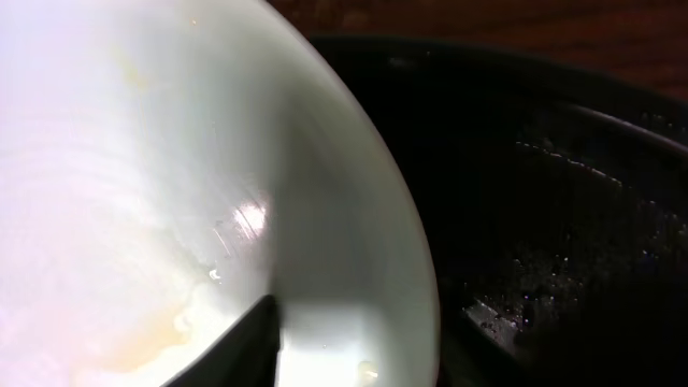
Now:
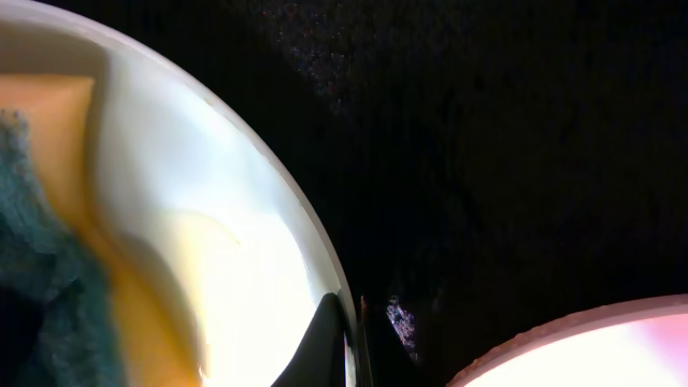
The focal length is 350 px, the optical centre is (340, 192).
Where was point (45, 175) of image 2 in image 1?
out of view
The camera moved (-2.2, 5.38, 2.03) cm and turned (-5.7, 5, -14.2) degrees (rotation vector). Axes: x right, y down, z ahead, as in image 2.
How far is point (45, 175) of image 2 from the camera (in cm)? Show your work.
Same point in image 1: out of view, so can't triangulate
Depth by eye ≈ 10.1 cm
